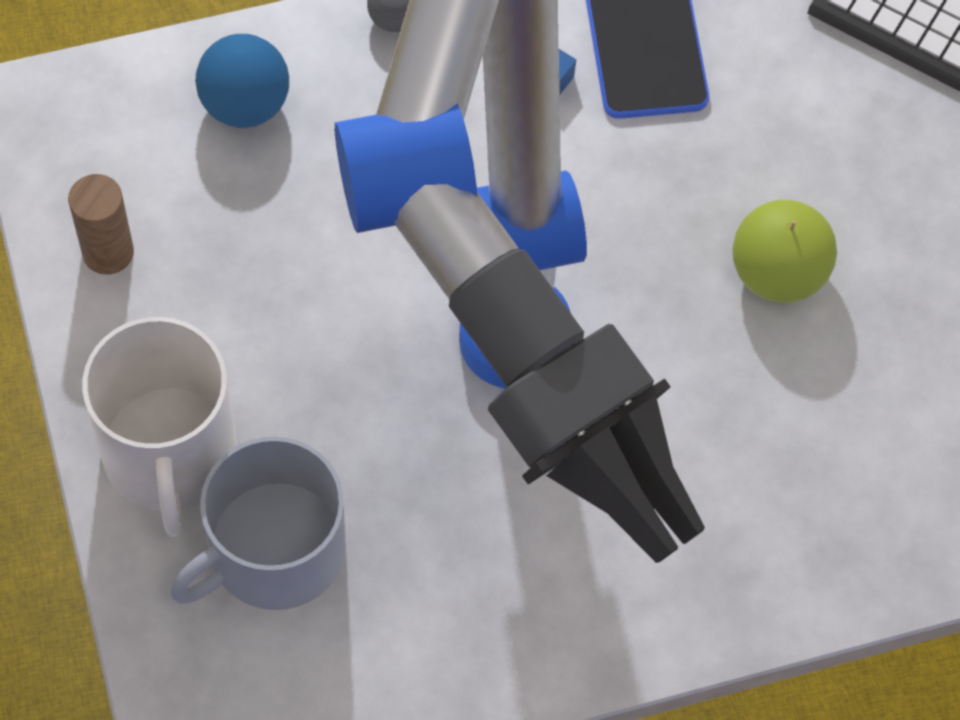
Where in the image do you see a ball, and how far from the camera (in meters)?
[242,80], 1.682 meters

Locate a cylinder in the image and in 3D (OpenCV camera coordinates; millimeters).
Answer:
[101,223], at (-253, -91, 1616)

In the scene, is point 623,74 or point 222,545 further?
point 623,74

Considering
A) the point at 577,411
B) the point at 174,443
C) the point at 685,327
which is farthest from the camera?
the point at 685,327

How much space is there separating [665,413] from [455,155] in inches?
18.43

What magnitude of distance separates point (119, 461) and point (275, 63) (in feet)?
1.053

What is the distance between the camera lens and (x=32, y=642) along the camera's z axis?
2521mm

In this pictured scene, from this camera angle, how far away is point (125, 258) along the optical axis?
1676 mm

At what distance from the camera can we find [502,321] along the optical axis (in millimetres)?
1222

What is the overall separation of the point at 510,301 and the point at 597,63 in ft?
1.887

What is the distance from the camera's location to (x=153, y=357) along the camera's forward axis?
1598 mm

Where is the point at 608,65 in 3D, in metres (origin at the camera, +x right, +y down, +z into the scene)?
(0.094, -0.214, 1.759)

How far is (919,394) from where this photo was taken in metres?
1.667

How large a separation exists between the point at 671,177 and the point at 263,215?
0.293 metres

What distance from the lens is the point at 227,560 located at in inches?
60.13

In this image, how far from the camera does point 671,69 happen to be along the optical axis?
1759 mm

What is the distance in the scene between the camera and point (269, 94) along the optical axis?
1692mm

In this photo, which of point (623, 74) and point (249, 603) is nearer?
point (249, 603)

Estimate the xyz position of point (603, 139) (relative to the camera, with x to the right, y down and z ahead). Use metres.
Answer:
(0.089, -0.159, 1.743)
